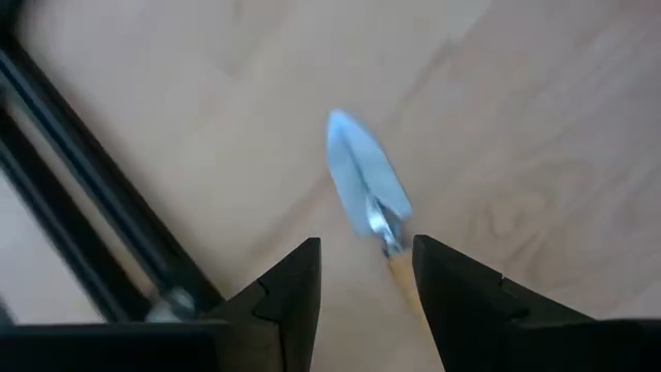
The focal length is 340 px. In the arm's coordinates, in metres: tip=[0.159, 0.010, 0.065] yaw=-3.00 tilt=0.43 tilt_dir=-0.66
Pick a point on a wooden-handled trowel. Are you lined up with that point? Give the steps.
Wooden-handled trowel: at (362, 180)
Where the gripper would land: (396, 216)
Offset right in the image ≈ -0.019 m
Offset up in the image ≈ 0.020 m
Image right, in the arm's axes = (cos(yaw), sin(yaw)) = (cos(-3.00), sin(-3.00)) = (-0.990, -0.141)
Image up, in the arm's axes = (-sin(yaw), cos(yaw)) = (0.141, -0.990)
Move = offset right * image right + offset up * image up = -0.019 * (-0.990, -0.141) + 0.020 * (0.141, -0.990) = (0.022, -0.017) m
New position = tip + move = (0.159, 0.010) + (0.022, -0.017) = (0.181, -0.007) m
Length of the move = sqrt(0.022^2 + (-0.017)^2) = 0.028 m
Lined up (within 0.02 m)? 0.028 >= 0.02, so no
